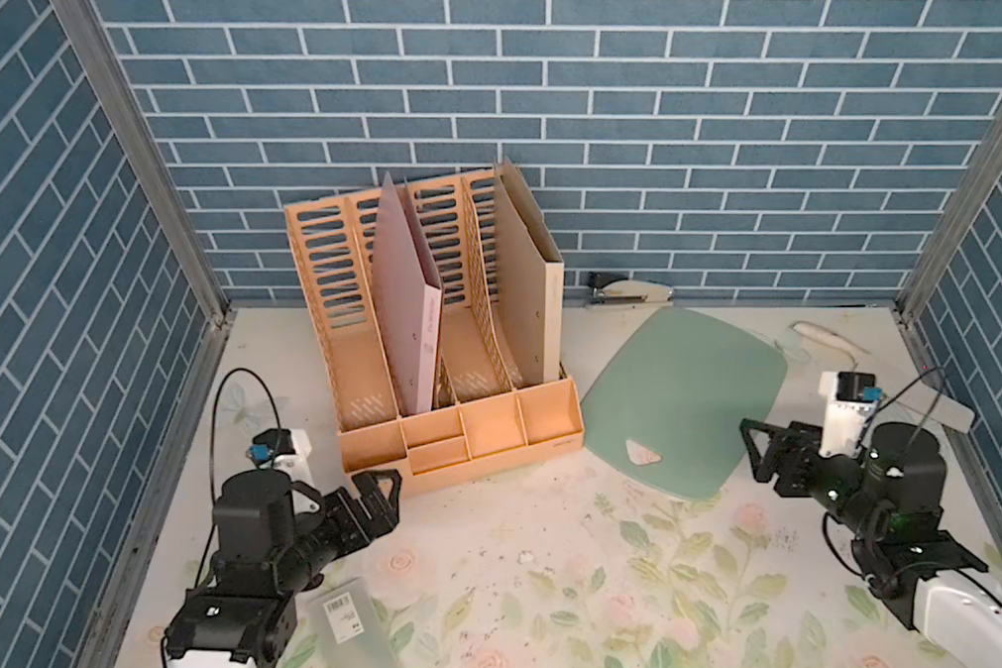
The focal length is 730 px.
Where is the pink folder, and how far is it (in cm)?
(410, 336), 92.2 cm
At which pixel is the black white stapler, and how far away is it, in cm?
(638, 293), 123.7 cm
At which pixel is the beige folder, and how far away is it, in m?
(530, 306), 0.974 m
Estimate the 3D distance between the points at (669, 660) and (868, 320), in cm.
69.5
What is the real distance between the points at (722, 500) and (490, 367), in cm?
40.0
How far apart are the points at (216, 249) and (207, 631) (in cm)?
78.3
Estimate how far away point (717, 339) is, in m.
1.20
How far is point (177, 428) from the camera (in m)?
1.13
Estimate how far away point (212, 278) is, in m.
1.22
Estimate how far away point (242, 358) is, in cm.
117.5
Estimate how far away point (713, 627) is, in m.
0.89
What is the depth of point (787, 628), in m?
0.90
